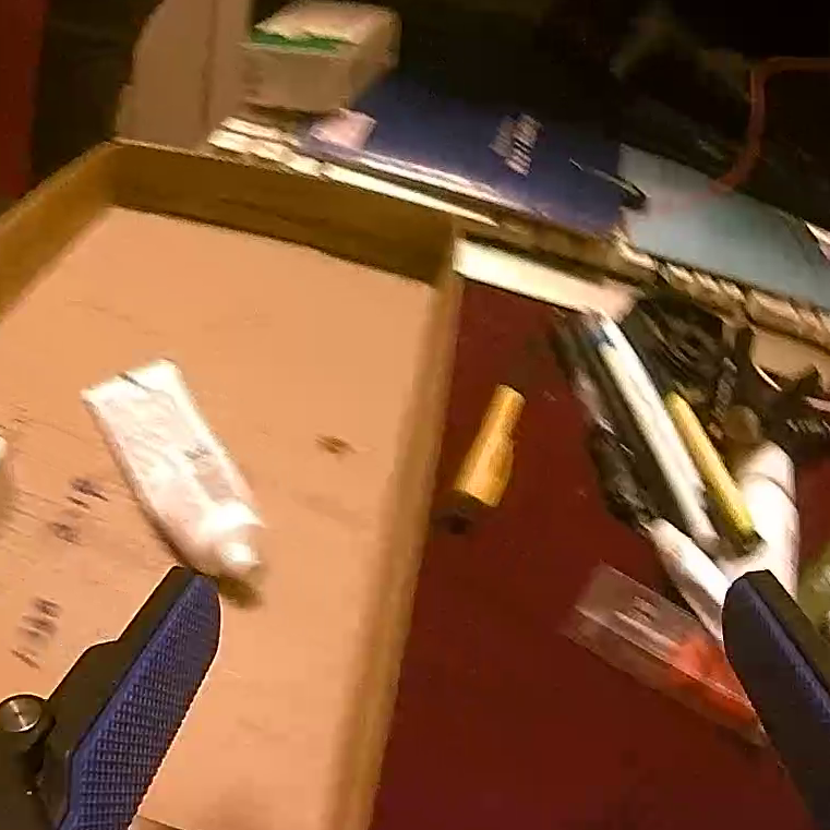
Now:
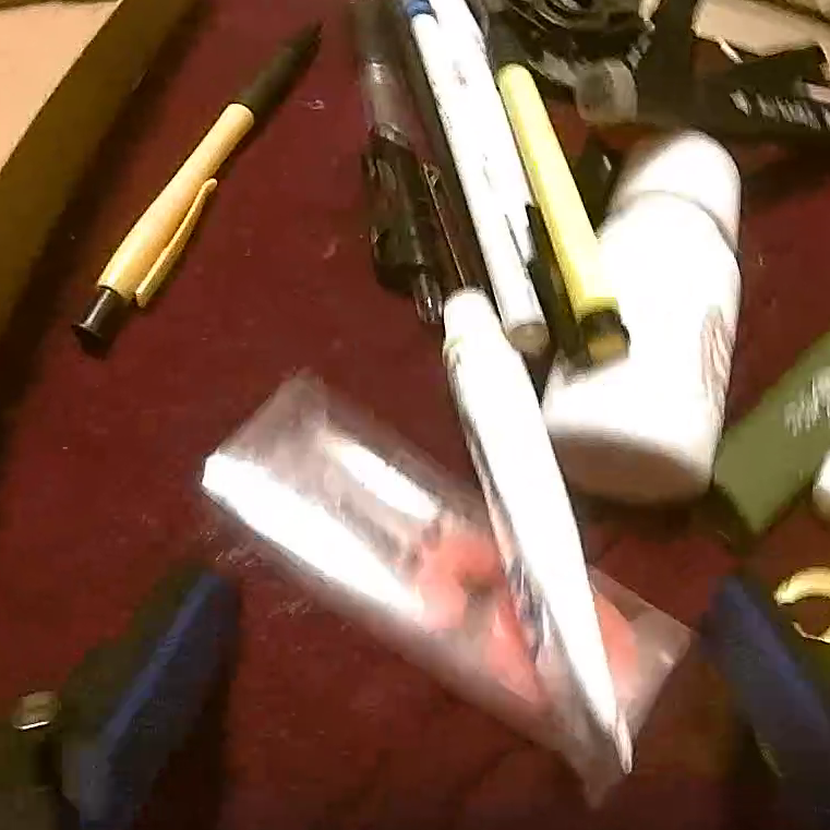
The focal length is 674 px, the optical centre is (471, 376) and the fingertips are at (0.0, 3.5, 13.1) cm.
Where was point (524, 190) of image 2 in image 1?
[691, 469]
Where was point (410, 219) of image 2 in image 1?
[629, 479]
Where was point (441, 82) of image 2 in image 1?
[631, 396]
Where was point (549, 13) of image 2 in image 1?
[680, 355]
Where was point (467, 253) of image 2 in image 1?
[662, 500]
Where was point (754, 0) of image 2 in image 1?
[780, 336]
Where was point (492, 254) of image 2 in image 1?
[684, 503]
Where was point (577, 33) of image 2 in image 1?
[696, 370]
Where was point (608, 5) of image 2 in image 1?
[712, 354]
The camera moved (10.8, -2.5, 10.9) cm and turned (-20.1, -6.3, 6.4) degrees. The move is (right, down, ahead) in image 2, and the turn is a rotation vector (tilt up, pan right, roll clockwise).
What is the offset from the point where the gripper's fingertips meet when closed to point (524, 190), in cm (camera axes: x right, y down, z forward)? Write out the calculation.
Same point in image 1: (691, 469)
Lens distortion: too large to triangulate
Estimated depth: about 14.3 cm
Right of the camera: about 1.1 cm
Down from the camera: about -4.1 cm
From the fingertips = (right, down, depth) - fingertips = (1.1, -4.1, 14.3) - (0.0, 3.5, 13.1) = (1.1, -7.6, 1.2) cm
Between the fingers? no
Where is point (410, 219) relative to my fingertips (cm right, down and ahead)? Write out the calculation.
Same point in image 1: (629, 479)
Lens distortion: small
Corrected for the turn = (629, 479) rotated by (20.1, 6.3, -6.4) degrees = (710, 216)
Disparity in x = 710 - 410 = 300 px
Pixels from centre = 710 - 471 = 239 px
Depth = (focal length * move right - pixels from centre * move ahead) / disparity = (674 * 10.8 - 239 * 10.9) / 300 = (7279.2 - 2605.1) / 300 = 4674.1 / 300 = 15.6 cm
Right of the camera = (x - centre x) * depth / focal length = (410 - 471) * 15.6 / 674 = -1.4 cm
Down from the camera = (y - centre y) * depth / focal length = (219 - 376) * 15.6 / 674 = -3.6 cm
From the fingertips = (right, down, depth) - fingertips = (-1.4, -3.6, 15.6) - (0.0, 3.5, 13.1) = (-1.4, -7.1, 2.5) cm
Between the fingers? no
